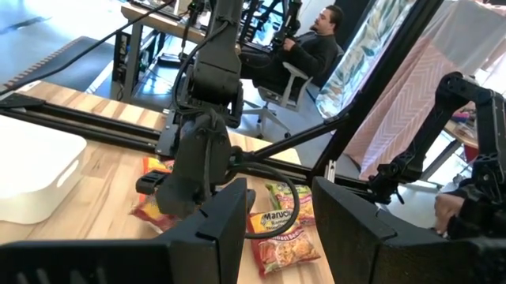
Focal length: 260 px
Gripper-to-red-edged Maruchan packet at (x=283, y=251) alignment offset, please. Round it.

Right by 4 cm, down by 29 cm.

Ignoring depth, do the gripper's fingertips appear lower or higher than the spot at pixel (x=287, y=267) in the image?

Higher.

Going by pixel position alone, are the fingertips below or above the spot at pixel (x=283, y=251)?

Above.

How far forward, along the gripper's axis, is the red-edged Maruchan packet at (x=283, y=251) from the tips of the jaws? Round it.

28 cm.

